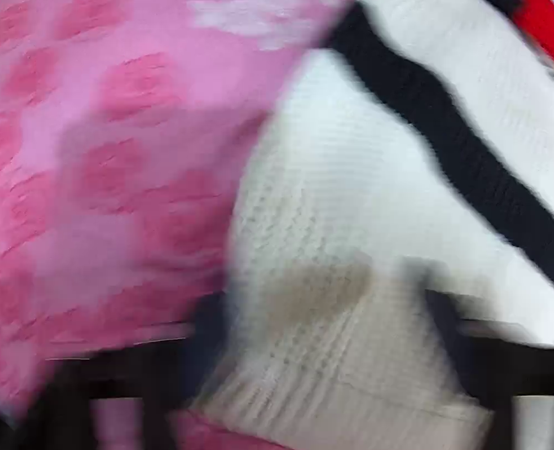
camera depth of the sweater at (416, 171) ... 5.8 in.
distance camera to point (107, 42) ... 4.9 in.
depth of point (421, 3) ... 6.9 in.
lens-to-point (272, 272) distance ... 4.9 in.
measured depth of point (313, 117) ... 5.5 in.
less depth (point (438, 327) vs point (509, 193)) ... Point (438, 327).
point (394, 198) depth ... 5.6 in.
